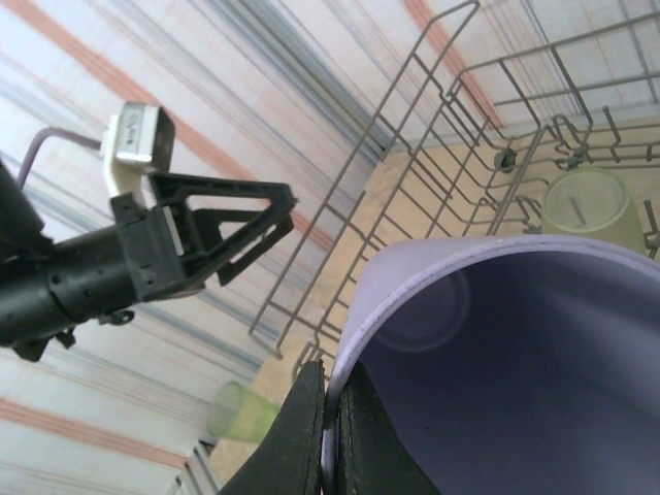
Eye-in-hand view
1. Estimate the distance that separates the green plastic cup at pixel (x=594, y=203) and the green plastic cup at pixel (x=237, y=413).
536 millimetres
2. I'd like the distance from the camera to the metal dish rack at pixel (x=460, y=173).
575 millimetres
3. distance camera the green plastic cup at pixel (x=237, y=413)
609 millimetres
